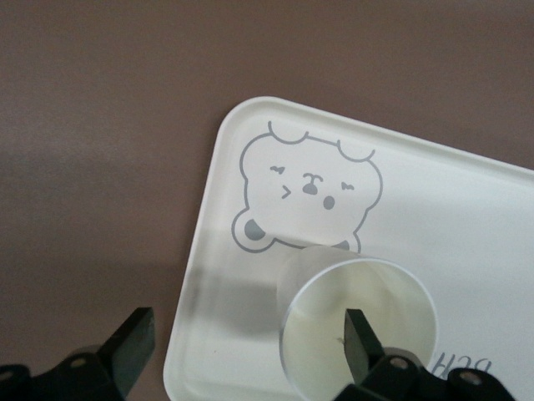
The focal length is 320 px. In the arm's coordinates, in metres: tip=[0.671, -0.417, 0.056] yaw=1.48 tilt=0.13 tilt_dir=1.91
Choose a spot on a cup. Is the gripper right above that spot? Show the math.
Cup: pixel (334, 334)
Where the gripper would land: (244, 290)
Gap right in the image ≈ 0.059 m
Gap up in the image ≈ -0.028 m
Image right, in the arm's axes = (cos(yaw), sin(yaw)) = (cos(1.48), sin(1.48)) = (0.091, 0.996)
Image up, in the arm's axes = (-sin(yaw), cos(yaw)) = (-0.996, 0.091)
Move = gap right × image right + gap up × image up = 0.059 × (0.091, 0.996) + (-0.028) × (-0.996, 0.091) = (0.033, 0.056) m
New position = tip + move = (0.671, -0.417) + (0.033, 0.056) = (0.704, -0.361) m
Length of the move = √(0.033² + 0.056²) = 0.065 m
Lined up (within 0.02 m)? 0.065 ≥ 0.02, so no
